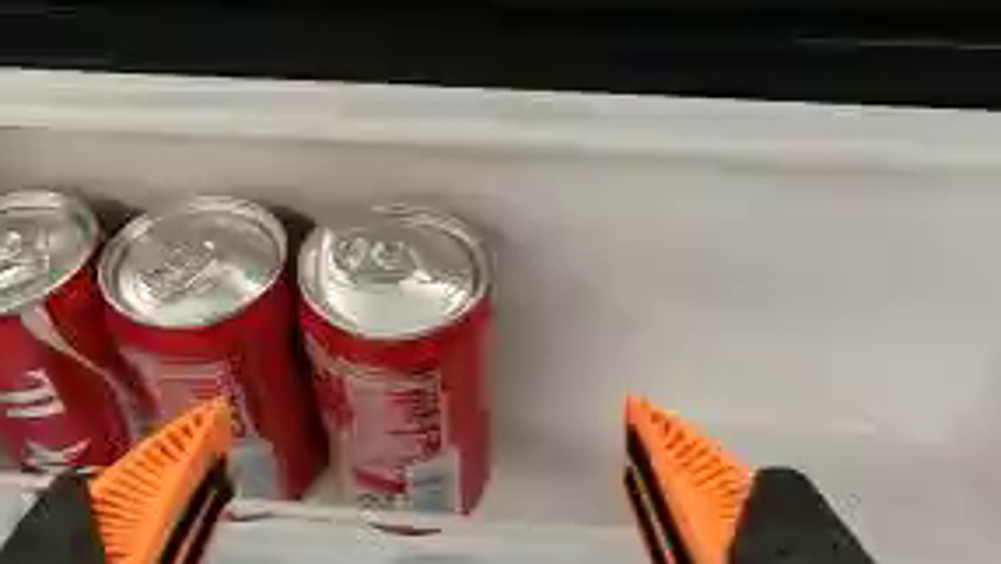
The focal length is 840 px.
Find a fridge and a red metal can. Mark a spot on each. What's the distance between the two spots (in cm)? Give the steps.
Fridge: pixel (932, 225), depth ~ 23.4 cm
Red metal can: pixel (397, 278), depth ~ 22.9 cm
Difference across the image ~ 15.1 cm
Depth difference = 23.4 - 22.9 = 0.5 cm
Distance = sqrt(difference across the image**2 + depth difference**2) = sqrt(15.1**2 + 0.5**2) = 15.1 cm
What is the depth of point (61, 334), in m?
0.237
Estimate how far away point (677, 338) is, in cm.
27.4
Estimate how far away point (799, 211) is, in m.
0.237
